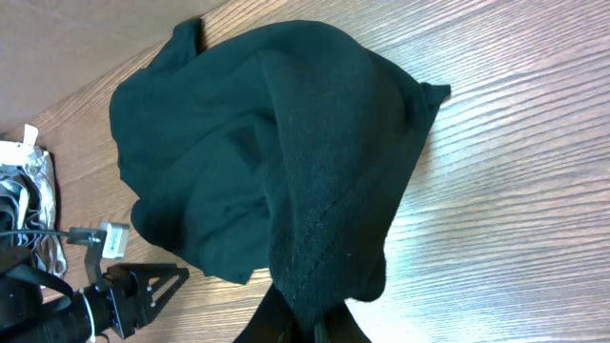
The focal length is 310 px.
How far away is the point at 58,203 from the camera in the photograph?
63.4cm

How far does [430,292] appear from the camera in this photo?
0.38 metres

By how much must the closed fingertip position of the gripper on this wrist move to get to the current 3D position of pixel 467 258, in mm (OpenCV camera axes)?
(193, 69, 264)

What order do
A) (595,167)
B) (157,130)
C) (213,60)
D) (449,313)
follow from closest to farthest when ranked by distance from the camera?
(595,167), (449,313), (213,60), (157,130)

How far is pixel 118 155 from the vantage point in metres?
0.54

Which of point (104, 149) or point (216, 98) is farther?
point (104, 149)

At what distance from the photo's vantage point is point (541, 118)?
329mm

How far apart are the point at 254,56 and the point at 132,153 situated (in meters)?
0.28

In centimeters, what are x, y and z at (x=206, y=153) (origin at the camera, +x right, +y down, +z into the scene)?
(-14.4, -2.4, 46.3)

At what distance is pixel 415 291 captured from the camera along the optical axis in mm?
381

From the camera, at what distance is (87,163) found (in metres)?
0.60

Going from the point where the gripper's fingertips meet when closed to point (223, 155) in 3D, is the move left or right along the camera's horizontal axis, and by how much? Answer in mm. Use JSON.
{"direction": "left", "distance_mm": 114}

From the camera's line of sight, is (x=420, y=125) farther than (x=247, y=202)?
No

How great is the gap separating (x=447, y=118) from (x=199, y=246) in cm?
39.4

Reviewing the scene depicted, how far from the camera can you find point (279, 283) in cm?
8.1

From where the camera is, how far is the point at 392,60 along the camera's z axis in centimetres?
38.5

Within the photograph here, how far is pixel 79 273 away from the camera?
0.61 metres

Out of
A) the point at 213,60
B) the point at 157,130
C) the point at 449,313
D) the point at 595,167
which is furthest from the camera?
the point at 157,130

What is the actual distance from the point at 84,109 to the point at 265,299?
0.69m

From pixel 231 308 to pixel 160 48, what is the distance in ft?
1.46

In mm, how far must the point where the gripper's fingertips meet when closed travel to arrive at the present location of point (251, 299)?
416

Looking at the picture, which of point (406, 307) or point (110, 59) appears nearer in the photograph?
point (406, 307)

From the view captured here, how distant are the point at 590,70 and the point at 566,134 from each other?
6.8 centimetres

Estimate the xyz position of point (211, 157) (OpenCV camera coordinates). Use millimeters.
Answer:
(-135, -19, 460)

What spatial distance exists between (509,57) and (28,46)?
2.057 feet

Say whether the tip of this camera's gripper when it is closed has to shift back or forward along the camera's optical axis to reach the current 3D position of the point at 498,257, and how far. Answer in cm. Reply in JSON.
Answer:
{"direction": "forward", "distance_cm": 25.2}

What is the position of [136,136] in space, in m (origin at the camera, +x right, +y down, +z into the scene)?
(-0.279, -0.056, 0.518)
